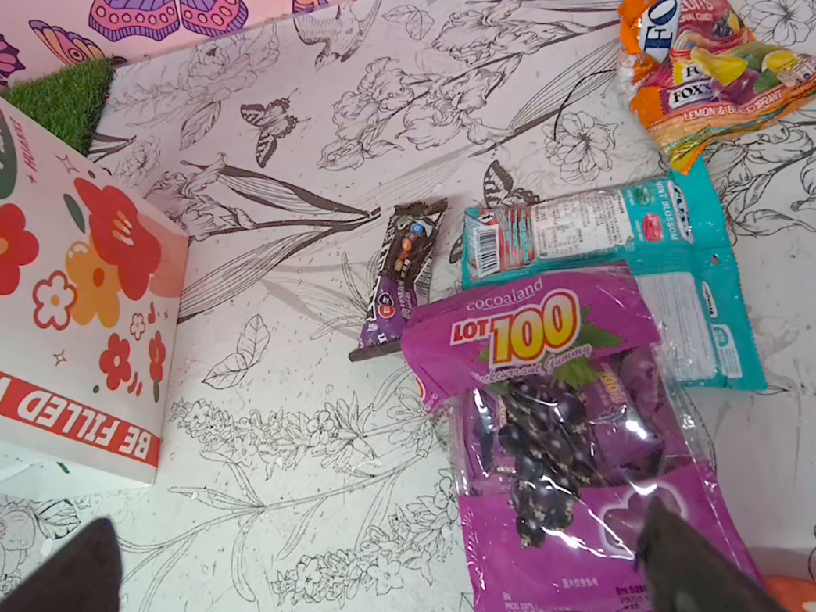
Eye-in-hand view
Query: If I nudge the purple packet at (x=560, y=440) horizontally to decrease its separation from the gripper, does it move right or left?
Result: left
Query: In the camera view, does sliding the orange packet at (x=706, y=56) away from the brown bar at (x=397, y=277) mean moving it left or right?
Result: right
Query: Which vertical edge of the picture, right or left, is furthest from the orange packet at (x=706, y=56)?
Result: left
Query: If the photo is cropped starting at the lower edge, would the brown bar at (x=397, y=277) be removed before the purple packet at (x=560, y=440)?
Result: no
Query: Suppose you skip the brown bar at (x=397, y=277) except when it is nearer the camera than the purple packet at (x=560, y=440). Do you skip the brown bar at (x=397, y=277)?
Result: yes
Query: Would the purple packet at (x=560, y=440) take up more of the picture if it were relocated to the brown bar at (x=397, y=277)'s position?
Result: no
